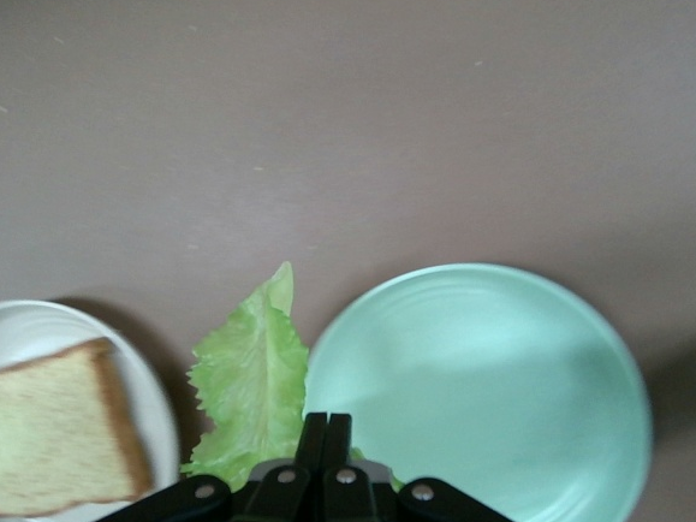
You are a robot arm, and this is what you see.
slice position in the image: (x=40, y=433)
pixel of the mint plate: (x=479, y=392)
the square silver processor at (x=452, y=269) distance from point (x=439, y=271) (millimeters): No square silver processor visible.
